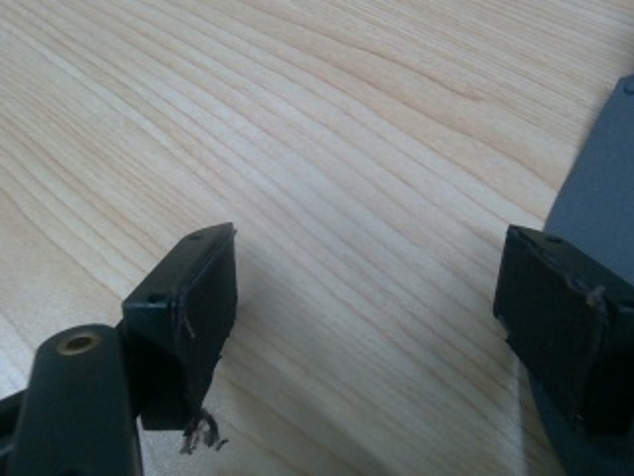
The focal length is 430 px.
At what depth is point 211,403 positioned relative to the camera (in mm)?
99

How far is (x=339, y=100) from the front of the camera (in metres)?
0.142

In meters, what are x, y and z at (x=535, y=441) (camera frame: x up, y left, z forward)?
(-0.045, -0.048, 0.093)

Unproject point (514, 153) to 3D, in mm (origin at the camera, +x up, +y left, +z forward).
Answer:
(26, -60, 130)

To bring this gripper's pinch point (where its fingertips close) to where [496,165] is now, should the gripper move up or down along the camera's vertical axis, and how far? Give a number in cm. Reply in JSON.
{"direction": "up", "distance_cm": 2.8}

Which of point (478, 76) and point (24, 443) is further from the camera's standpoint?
point (478, 76)

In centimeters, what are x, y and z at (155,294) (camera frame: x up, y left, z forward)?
(-0.9, 2.5, 6.7)

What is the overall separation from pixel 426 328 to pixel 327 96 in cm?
8.2

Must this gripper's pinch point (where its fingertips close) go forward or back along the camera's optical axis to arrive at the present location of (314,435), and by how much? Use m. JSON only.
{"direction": "back", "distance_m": 0.017}

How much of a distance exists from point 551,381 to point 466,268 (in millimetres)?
41

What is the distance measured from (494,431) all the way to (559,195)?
6.9 centimetres

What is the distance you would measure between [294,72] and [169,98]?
43mm

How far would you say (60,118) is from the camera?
140 millimetres

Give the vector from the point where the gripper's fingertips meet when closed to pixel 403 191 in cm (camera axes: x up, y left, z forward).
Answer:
(2.0, -1.4, 1.2)

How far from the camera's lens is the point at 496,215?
12.0 centimetres

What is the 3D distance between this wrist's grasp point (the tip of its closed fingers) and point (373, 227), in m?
0.012

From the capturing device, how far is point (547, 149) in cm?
13.0

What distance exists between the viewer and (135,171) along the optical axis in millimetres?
129

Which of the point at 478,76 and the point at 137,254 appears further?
the point at 478,76

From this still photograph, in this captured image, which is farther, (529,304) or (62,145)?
(62,145)

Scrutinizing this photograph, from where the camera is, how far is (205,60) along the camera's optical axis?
15.2cm

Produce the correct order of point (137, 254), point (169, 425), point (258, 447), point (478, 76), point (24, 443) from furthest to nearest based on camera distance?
point (478, 76), point (137, 254), point (258, 447), point (169, 425), point (24, 443)

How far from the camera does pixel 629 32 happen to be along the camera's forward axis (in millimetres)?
156

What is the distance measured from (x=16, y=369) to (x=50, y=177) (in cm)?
5.6

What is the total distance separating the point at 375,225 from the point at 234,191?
4.2 cm

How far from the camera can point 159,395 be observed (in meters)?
0.070

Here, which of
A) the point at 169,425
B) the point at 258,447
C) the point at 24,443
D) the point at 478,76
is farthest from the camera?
the point at 478,76
